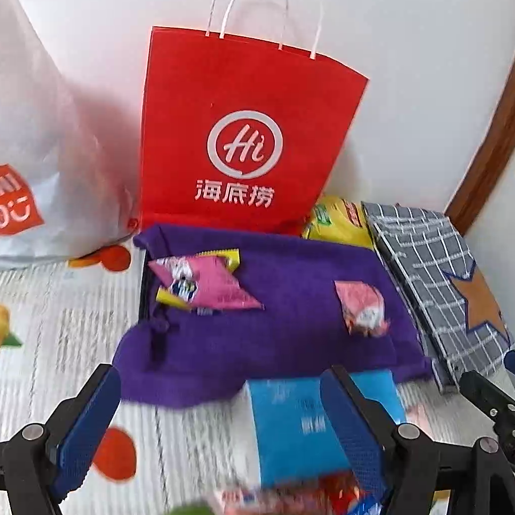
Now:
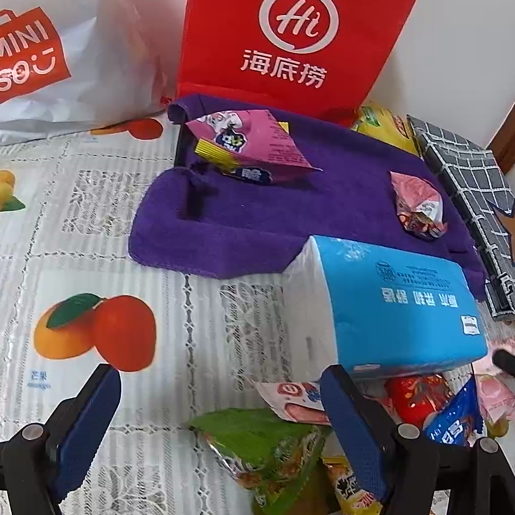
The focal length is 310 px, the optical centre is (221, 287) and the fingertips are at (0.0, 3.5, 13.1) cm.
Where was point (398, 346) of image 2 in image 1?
[314, 465]
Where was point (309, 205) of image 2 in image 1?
[257, 329]
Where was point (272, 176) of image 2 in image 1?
[223, 311]
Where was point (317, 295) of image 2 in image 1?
[249, 431]
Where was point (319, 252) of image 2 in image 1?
[250, 399]
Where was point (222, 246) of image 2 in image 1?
[182, 384]
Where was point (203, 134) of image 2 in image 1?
[163, 275]
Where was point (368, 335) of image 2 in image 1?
[288, 460]
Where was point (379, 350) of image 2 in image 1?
[298, 470]
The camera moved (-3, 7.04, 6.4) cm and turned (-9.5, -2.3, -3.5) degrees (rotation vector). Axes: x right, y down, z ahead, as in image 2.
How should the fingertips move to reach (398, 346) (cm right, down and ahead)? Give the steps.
Same point in image 1: (314, 465)
Lens distortion: too large to triangulate
Depth ≈ 15.5 cm
Right of the camera ≈ 10.2 cm
Down from the camera ≈ 3.4 cm
Offset = (right, down, depth) − fingertips = (10.2, 3.4, 15.5) − (0.0, 3.5, 13.1) = (10.2, -0.1, 2.4) cm
Between the fingers? no
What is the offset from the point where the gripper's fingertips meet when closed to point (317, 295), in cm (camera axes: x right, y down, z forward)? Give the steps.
Same point in image 1: (249, 431)
Lens distortion: too large to triangulate
Depth ≈ 17.4 cm
Right of the camera ≈ 5.6 cm
Down from the camera ≈ 0.5 cm
Offset = (right, down, depth) − fingertips = (5.6, 0.5, 17.4) − (0.0, 3.5, 13.1) = (5.6, -3.0, 4.3) cm
Between the fingers? no
